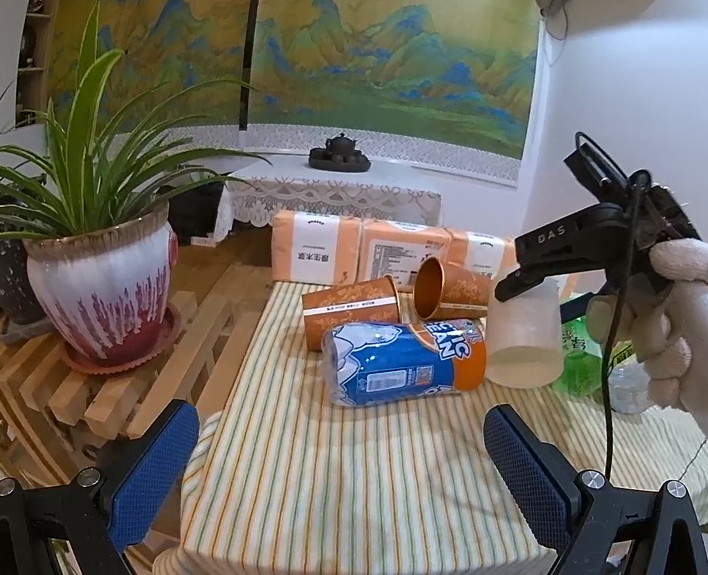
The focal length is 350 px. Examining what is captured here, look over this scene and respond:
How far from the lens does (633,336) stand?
17.4 cm

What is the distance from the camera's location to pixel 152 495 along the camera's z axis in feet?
0.229

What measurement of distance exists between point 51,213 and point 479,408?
1.387ft

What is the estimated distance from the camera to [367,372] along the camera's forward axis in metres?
0.241

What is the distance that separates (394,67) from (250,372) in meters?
1.712

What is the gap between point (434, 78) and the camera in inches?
59.49

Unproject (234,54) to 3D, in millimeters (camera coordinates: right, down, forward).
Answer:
(-601, -1207, 1417)

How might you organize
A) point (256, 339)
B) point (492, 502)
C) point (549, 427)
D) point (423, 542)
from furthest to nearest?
1. point (256, 339)
2. point (549, 427)
3. point (492, 502)
4. point (423, 542)

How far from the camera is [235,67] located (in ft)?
4.763

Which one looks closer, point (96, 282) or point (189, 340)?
point (96, 282)

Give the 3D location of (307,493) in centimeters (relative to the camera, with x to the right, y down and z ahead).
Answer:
(-2.9, 13.4, 19.6)

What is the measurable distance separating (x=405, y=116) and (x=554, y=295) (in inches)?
63.16

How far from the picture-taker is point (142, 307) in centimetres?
27.1

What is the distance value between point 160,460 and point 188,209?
1.409 meters

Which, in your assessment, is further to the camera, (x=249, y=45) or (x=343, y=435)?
(x=249, y=45)

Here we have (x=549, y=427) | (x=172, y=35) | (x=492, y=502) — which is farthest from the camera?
(x=172, y=35)

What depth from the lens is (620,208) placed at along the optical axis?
17.3 cm

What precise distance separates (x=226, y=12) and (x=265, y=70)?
0.431 m

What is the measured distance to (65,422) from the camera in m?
0.232

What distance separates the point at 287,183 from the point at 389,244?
75.0 centimetres

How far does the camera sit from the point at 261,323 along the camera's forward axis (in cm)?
36.6

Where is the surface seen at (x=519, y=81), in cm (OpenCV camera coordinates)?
(90.0, -111.7, 148.4)

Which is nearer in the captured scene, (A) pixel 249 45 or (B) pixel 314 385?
(B) pixel 314 385
